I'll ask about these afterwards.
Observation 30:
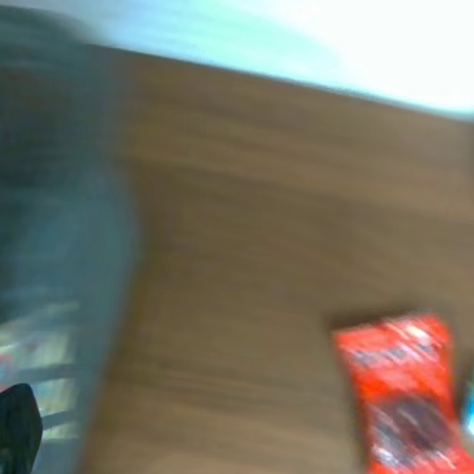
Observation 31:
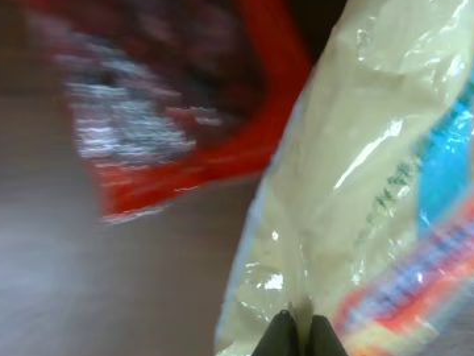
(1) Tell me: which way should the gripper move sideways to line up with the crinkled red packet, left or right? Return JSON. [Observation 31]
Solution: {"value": "left"}
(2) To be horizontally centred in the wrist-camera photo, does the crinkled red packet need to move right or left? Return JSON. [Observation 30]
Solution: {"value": "left"}
